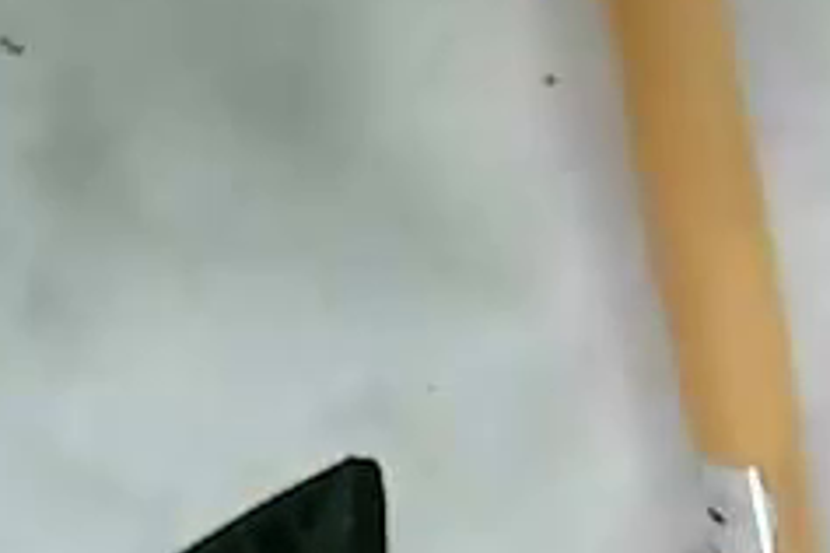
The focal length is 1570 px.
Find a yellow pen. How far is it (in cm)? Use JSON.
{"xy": [684, 169], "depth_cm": 16.0}
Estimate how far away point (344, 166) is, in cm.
16.2
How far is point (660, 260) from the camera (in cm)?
16.6
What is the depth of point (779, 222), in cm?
17.2
